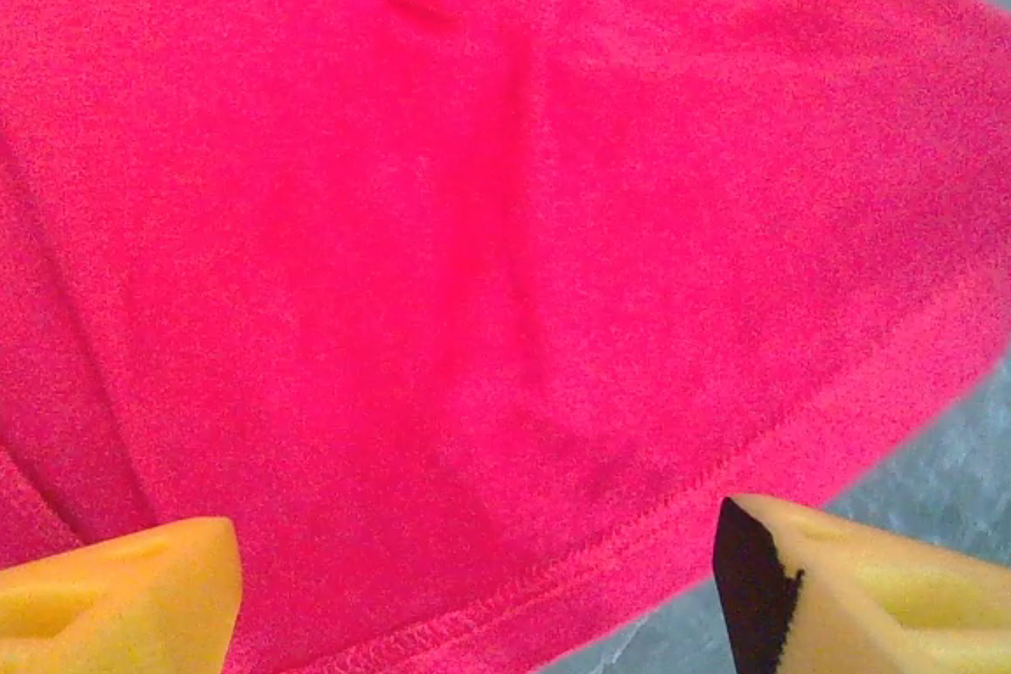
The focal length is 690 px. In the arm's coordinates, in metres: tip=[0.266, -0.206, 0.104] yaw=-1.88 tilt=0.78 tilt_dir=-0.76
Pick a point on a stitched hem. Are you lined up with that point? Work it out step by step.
Stitched hem: pixel (494, 592)
Going straight down, the gripper lands at: (340, 494)
Error right in the picture: about 0.041 m
Error up in the picture: about -0.027 m
Picture right, in the arm's axes = (cos(yaw), sin(yaw)) = (cos(-1.88), sin(-1.88)) = (-0.304, -0.953)
Picture up, in the arm's axes = (-sin(yaw), cos(yaw)) = (0.953, -0.304)
Move = error right * picture right + error up * picture up = 0.041 * (-0.304, -0.953) + (-0.027) * (0.953, -0.304) = (-0.038, -0.031) m
Target = tip + move = (0.266, -0.206) + (-0.038, -0.031) = (0.228, -0.237) m
Distance to move = sqrt((-0.038)^2 + (-0.031)^2) = 0.049 m
Lined up (within 0.02 m)? 0.049 >= 0.02, so no
